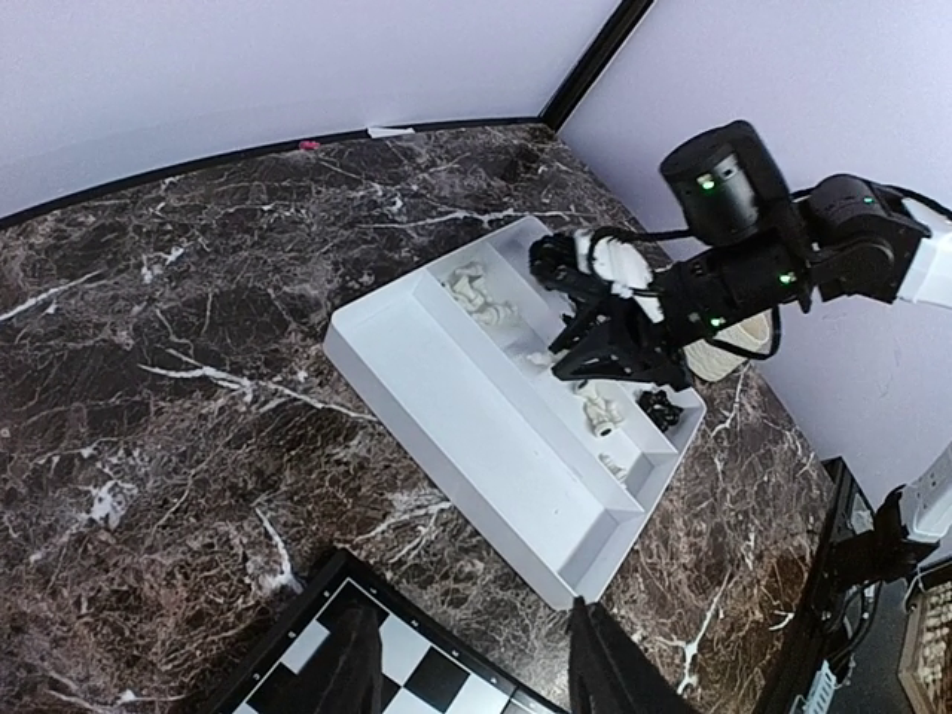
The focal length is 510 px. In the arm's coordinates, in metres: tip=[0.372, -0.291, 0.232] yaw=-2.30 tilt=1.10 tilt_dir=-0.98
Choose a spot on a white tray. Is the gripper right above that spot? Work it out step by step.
White tray: pixel (500, 435)
Going straight down, the gripper lands at: (308, 652)
Offset right in the picture ≈ 0.126 m
Offset up in the picture ≈ 0.169 m
Picture right, in the arm's axes = (cos(yaw), sin(yaw)) = (cos(-2.30), sin(-2.30)) = (-0.666, -0.746)
Picture up, in the arm's axes = (-sin(yaw), cos(yaw)) = (0.746, -0.666)
Move = offset right · picture right + offset up · picture up = 0.126 · (-0.666, -0.746) + 0.169 · (0.746, -0.666) = (0.042, -0.207) m
Goal = tip + move = (0.372, -0.291) + (0.042, -0.207) = (0.414, -0.498) m
Length of the move = √(0.042² + (-0.207)²) = 0.211 m
Lined up (within 0.02 m)? 0.211 ≥ 0.02, so no
